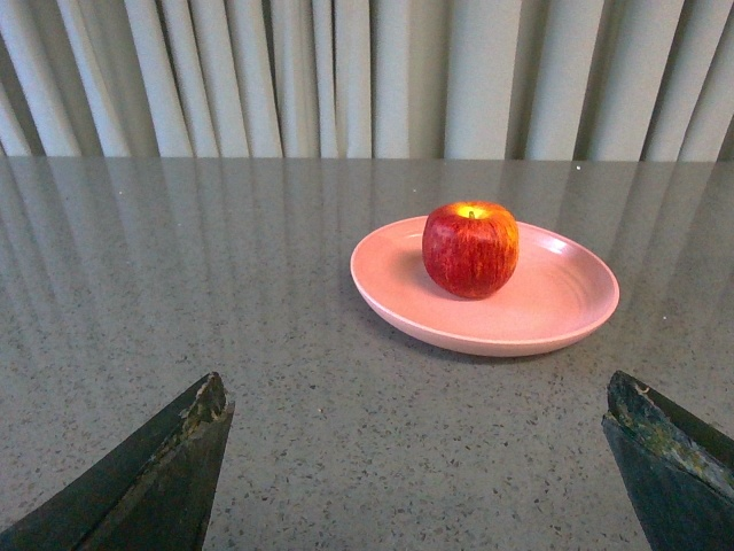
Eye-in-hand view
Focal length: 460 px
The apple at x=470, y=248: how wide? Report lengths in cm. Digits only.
6.8

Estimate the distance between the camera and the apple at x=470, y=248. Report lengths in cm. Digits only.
31.0

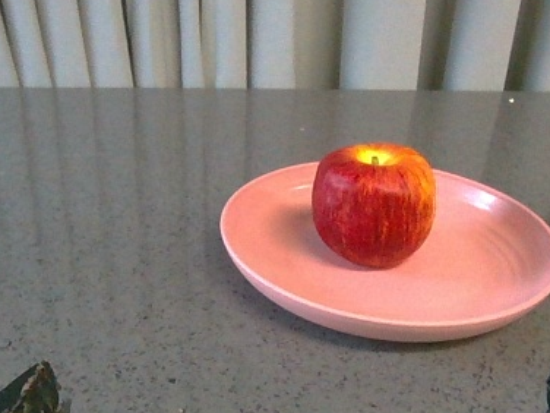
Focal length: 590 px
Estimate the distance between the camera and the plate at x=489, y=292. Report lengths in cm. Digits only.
32.6

